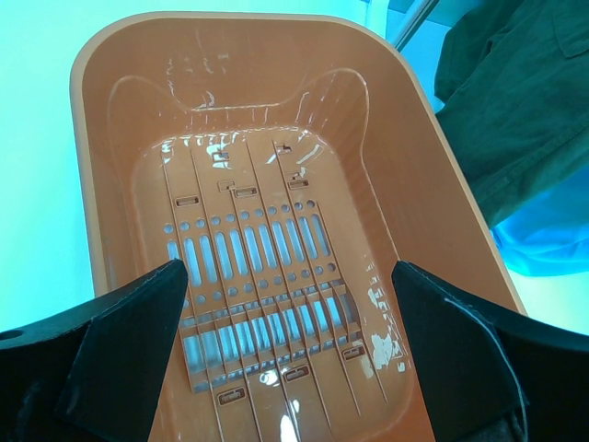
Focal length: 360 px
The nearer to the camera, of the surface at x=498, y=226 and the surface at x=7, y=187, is the surface at x=7, y=187.
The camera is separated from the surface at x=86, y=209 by 21.1 centimetres.
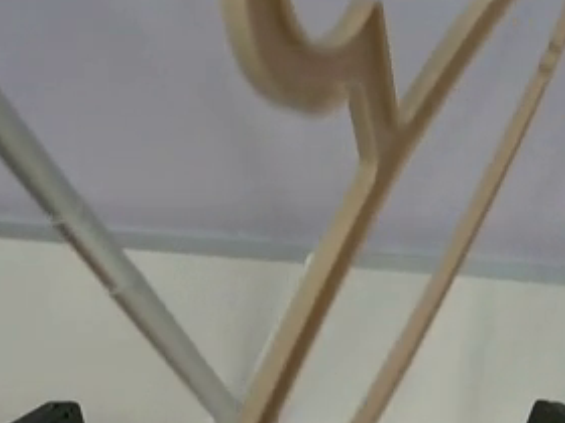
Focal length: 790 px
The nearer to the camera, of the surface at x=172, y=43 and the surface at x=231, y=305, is the surface at x=172, y=43.
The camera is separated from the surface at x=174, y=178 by 77.9 centimetres.
